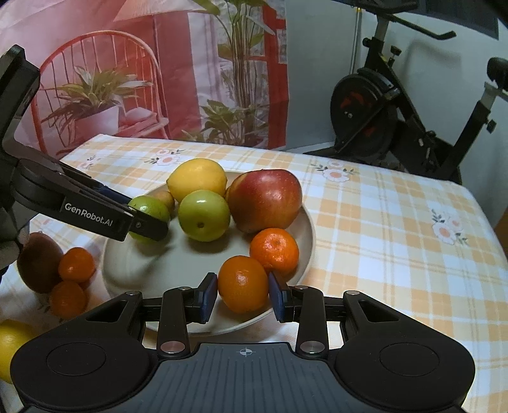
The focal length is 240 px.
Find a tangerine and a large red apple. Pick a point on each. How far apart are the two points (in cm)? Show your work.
Tangerine: at (272, 247), depth ≈ 17.3 cm
Large red apple: at (265, 198), depth ≈ 19.1 cm
Difference in the image plane ≈ 3.8 cm
Depth difference = 19.1 − 17.3 = 1.8 cm
Total distance = √(difference in the image plane² + depth difference²) = √(3.8² + 1.8²) = 4.2 cm
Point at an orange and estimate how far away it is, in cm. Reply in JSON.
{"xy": [242, 283], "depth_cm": 13.7}
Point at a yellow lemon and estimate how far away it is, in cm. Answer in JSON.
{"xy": [196, 174], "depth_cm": 23.1}
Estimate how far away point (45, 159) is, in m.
0.16
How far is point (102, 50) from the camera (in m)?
0.43
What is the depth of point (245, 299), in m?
0.14
